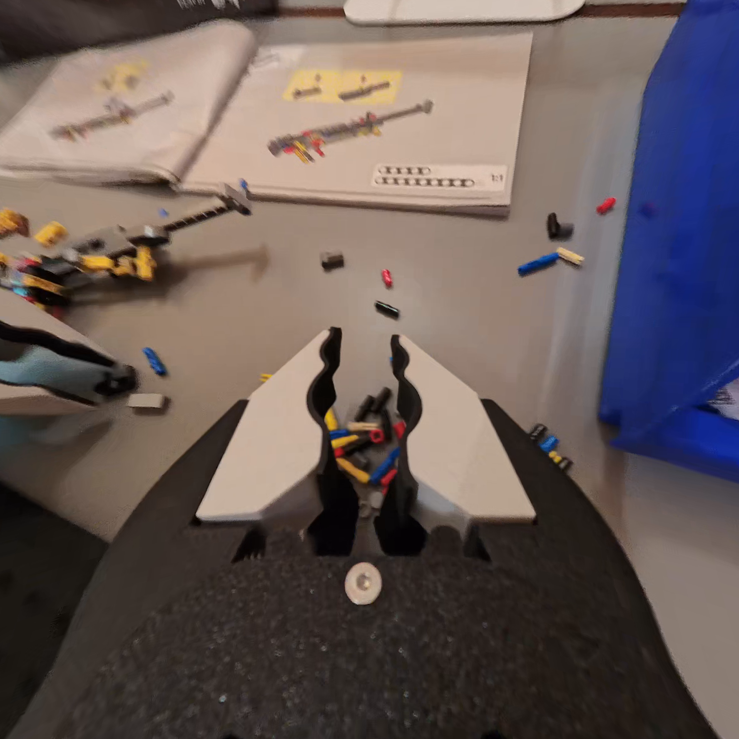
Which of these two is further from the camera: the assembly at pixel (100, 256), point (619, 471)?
The assembly at pixel (100, 256)
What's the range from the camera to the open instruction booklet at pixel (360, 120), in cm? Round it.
26 cm
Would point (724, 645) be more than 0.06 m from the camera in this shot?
Yes
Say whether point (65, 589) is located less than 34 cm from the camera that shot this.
Yes
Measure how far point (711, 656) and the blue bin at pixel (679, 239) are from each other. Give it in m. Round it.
0.17 m
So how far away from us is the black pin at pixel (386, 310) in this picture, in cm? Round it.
19 cm
